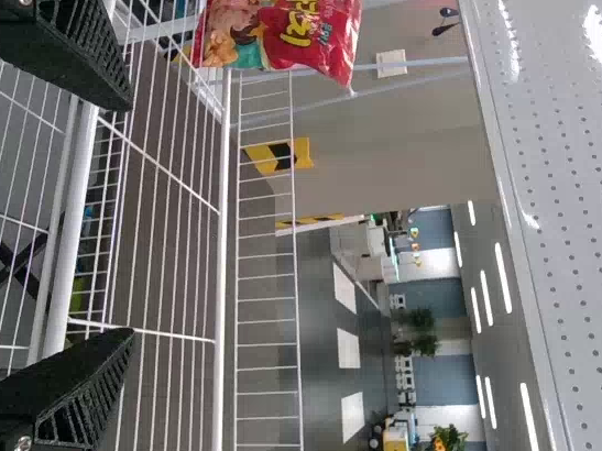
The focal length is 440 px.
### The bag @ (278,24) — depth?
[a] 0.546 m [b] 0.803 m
a

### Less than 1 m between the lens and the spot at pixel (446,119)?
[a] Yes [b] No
b

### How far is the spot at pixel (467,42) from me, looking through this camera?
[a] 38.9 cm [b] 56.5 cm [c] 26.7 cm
b

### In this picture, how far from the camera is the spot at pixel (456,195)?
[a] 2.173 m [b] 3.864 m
a

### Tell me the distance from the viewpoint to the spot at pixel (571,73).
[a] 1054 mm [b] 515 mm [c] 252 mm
b

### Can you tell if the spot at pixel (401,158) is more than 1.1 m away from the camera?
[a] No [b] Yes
b

